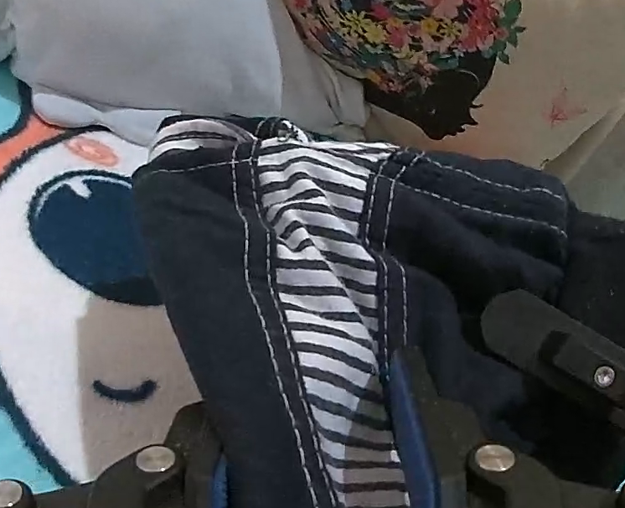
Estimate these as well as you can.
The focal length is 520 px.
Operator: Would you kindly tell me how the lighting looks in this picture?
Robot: Fairly dim and soft
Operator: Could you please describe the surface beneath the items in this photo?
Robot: On the left is a soft, plush-looking fabric with a cartoon face printed on it.
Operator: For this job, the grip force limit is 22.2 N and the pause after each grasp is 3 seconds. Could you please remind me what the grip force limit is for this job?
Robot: The grip force limit is 22.2 N.
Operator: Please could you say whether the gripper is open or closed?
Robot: Open, with its jaws apart
Operator: How far back from the lens is the folded navy pants at (323, 333)? No need to be exact. Don't use digits.
Robot: One hundred eighteen millimetres.
Operator: How much farther from the camera is pixel (463, 297) than pixel (23, 505)? No need to be exact. Don't use digits.
Robot: Seventy-nine millimetres.
